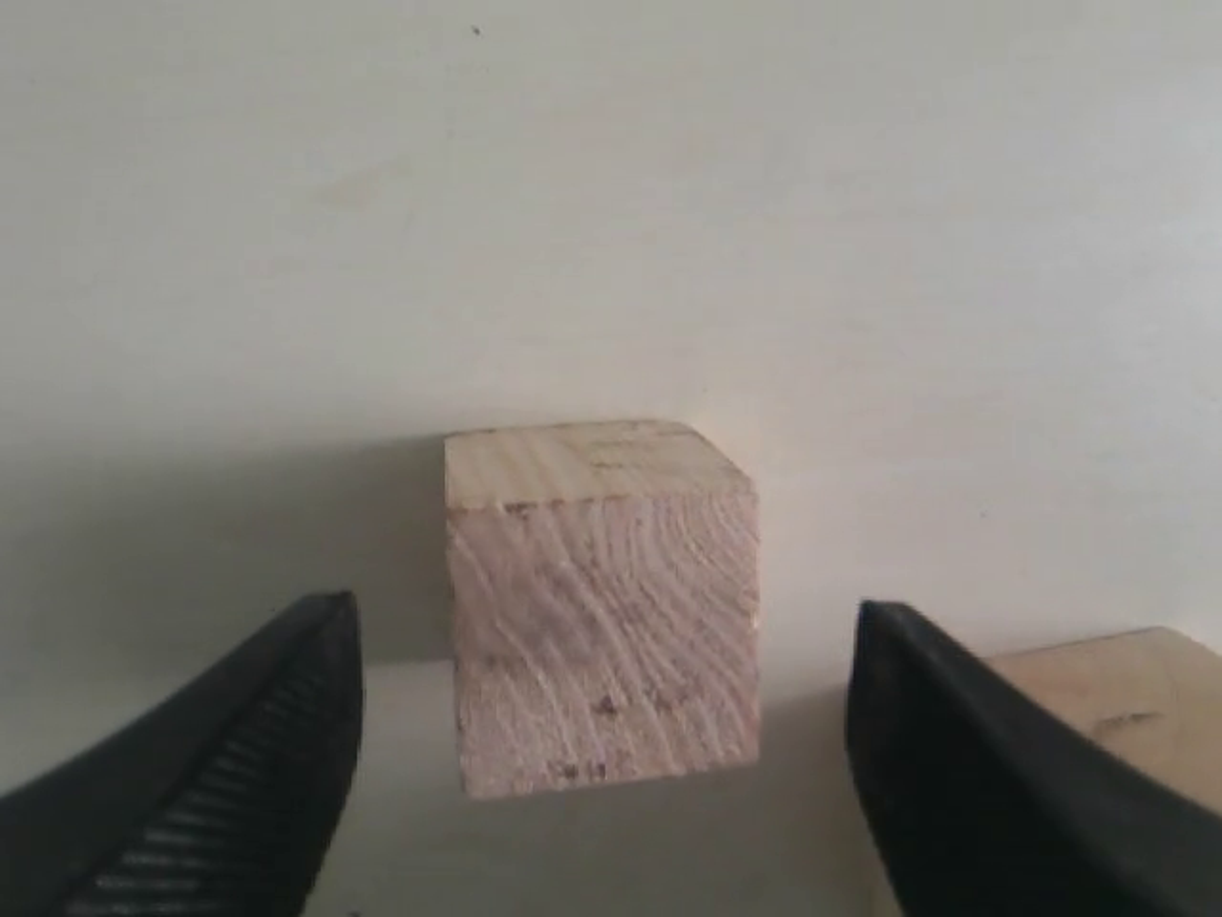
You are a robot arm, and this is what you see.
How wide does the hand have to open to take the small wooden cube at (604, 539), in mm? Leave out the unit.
49
